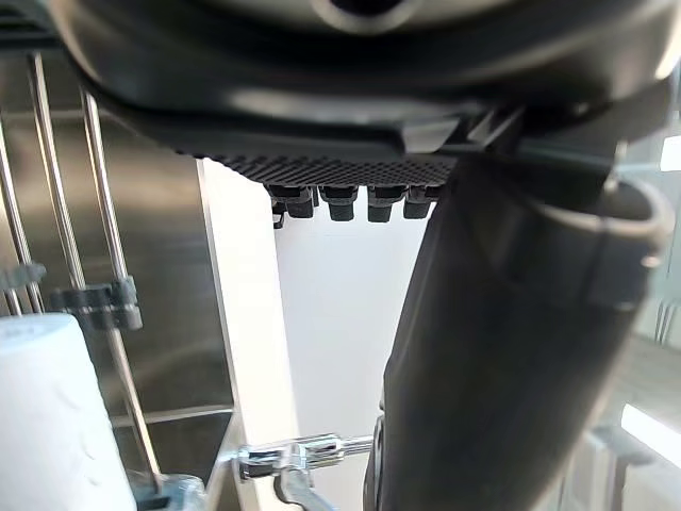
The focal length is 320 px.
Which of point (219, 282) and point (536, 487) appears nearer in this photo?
point (536, 487)

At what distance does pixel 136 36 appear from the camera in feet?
0.123

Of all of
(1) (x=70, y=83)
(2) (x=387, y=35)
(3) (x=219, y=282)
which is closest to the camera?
(2) (x=387, y=35)

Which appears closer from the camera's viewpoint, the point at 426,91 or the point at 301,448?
the point at 426,91

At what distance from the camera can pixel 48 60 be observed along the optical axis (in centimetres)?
19.0

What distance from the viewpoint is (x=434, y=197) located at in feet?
0.336

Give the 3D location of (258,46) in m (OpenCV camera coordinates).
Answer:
(-0.011, -0.027, 0.038)

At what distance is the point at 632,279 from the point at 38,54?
0.857 ft

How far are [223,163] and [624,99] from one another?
6.6 centimetres

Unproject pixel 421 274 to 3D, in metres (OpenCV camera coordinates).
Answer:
(0.012, 0.000, 0.057)

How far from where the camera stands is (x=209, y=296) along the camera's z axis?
37.4 cm

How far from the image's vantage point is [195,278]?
14.35 inches

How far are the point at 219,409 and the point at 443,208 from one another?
1.429 ft

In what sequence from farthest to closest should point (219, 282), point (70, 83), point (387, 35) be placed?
1. point (219, 282)
2. point (70, 83)
3. point (387, 35)

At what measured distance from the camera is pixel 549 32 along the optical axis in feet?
0.118

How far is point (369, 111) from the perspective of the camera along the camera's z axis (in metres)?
0.044

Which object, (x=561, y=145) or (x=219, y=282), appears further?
(x=219, y=282)

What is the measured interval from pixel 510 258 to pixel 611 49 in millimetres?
27

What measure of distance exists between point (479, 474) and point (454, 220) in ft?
0.144

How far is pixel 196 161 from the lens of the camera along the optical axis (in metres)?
0.346

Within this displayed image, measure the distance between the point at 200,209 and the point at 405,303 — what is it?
0.353m

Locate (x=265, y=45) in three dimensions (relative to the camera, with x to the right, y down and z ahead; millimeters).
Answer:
(-10, -27, 38)

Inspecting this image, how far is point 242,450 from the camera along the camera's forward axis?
417 mm
